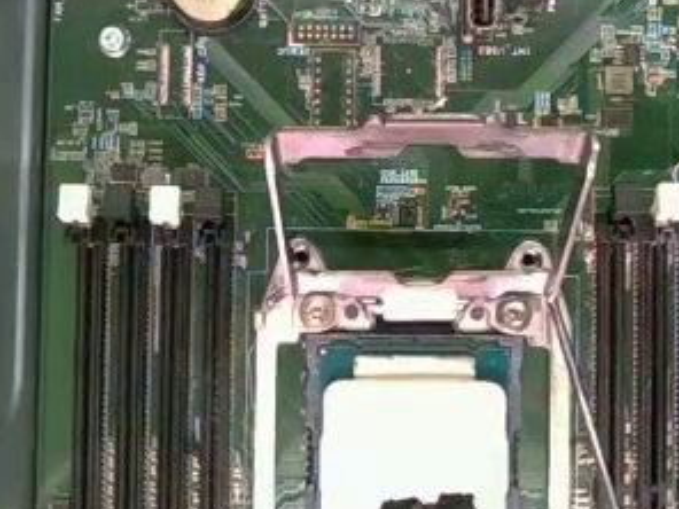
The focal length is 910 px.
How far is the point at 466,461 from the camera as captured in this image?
21.4 centimetres

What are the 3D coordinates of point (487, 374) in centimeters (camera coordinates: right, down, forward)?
(3.5, 2.8, 21.7)

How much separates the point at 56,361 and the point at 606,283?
0.438ft

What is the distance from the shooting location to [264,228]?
223mm

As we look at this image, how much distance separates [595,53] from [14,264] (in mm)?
147

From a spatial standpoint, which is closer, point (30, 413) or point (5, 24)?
point (5, 24)

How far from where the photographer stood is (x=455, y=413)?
8.46 inches

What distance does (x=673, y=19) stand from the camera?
0.713ft

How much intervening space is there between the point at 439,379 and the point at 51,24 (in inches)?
5.03

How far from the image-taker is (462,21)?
21.9cm

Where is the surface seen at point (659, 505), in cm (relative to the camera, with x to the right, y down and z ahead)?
(7.7, 6.0, 22.1)

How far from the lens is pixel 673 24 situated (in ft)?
0.713

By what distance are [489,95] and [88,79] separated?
9.8 cm

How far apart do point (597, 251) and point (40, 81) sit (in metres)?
0.141

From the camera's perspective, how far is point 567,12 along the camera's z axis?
21.8cm

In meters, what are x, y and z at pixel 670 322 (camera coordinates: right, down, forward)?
(0.079, 0.016, 0.217)

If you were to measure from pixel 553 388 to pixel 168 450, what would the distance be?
93 millimetres

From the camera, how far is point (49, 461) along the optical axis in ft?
0.741

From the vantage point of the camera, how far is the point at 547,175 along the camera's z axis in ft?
0.720

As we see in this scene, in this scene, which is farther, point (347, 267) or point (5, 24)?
point (347, 267)
